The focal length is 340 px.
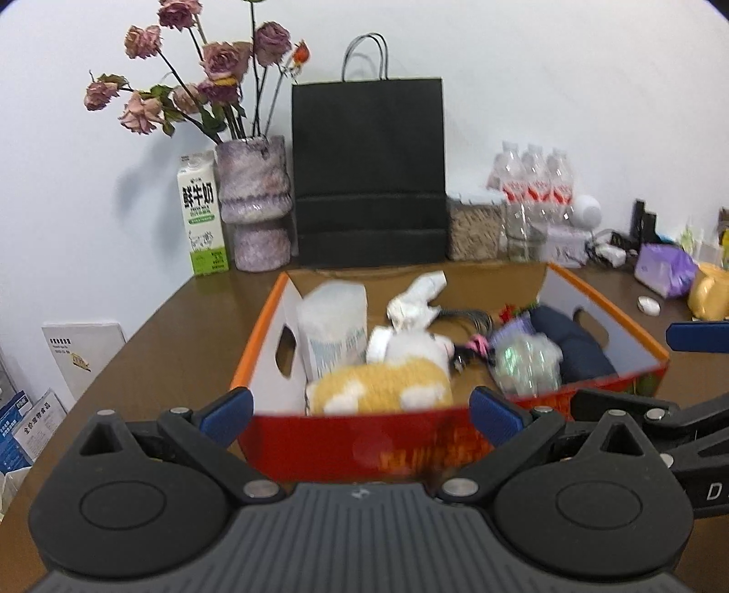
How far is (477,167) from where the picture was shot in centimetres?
62.2

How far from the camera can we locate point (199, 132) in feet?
1.908

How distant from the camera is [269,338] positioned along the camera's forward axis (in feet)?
0.887

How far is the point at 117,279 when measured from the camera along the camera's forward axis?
0.717 meters

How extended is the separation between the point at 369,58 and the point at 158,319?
0.593 meters

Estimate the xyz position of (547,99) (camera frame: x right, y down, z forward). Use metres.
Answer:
(0.395, -0.435, 0.546)

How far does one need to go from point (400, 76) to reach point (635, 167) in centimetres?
62.1

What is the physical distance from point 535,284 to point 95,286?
100.9 centimetres

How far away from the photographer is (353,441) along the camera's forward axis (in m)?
0.186

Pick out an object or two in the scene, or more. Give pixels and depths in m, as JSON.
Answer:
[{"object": "open cardboard box", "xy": [364, 444], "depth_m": 0.187}]

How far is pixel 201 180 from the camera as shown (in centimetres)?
53.9

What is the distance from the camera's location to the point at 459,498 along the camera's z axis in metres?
0.056

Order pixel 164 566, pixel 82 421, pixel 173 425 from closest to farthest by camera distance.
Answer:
pixel 164 566
pixel 173 425
pixel 82 421

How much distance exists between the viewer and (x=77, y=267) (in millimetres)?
698

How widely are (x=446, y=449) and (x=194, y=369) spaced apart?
0.275 m

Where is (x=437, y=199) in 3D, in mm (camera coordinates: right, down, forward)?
(125, -176, 541)

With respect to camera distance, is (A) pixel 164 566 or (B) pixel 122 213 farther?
(B) pixel 122 213

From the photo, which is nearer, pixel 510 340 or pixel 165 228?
pixel 510 340
